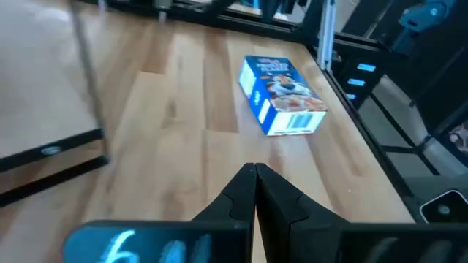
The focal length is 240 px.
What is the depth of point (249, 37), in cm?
49.4
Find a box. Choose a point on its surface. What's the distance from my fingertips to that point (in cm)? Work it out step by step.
Where the fingertips would meet: at (257, 175), depth ≈ 11.0 cm
Box: at (288, 107), depth ≈ 27.6 cm
Forward = object depth − fingertip depth = 27.6 − 11.0 = 16.6 cm
Right of the fingertips ≈ 5.1 cm
Down from the fingertips ≈ -5.0 cm
Distance = √(forward² + right² + down²) = √(16.6² + 5.1² + (-5.0)²) = 18.1 cm
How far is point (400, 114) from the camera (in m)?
2.19
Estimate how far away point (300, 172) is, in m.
0.26
